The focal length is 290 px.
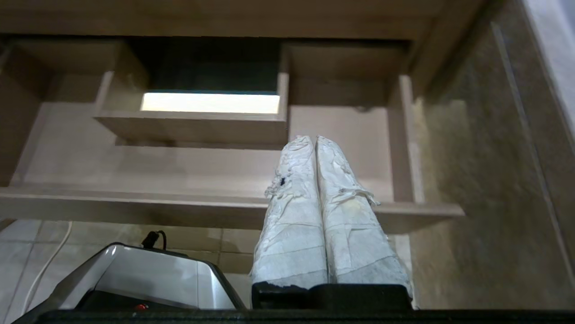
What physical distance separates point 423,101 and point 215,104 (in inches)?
22.52

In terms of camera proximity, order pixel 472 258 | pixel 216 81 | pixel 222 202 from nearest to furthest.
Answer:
pixel 222 202, pixel 472 258, pixel 216 81

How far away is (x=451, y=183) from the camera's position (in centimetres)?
64.6

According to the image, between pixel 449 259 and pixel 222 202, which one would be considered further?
pixel 449 259

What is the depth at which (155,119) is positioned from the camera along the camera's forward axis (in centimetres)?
62.1

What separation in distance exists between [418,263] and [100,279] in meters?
0.796

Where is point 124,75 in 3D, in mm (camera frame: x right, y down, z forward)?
(-397, -213, 701)

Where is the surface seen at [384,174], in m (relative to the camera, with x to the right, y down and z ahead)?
(0.226, 0.026, 0.683)

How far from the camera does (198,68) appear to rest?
85.2cm

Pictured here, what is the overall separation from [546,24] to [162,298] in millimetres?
836

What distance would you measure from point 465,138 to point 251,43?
627 millimetres

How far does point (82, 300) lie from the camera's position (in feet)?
2.009

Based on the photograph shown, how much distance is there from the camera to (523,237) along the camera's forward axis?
1.410 feet

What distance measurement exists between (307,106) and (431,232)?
45.3cm

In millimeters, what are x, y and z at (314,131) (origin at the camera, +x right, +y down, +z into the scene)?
(67, -81, 733)

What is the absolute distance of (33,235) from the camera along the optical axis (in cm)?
90.5

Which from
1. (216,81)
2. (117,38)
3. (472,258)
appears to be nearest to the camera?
(472,258)

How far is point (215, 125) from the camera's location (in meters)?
0.634

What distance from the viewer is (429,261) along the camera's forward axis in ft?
2.449

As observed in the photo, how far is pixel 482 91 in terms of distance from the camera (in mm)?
542

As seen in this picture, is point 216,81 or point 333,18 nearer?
point 333,18

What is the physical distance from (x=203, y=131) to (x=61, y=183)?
0.374 m

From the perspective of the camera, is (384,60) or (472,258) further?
(384,60)
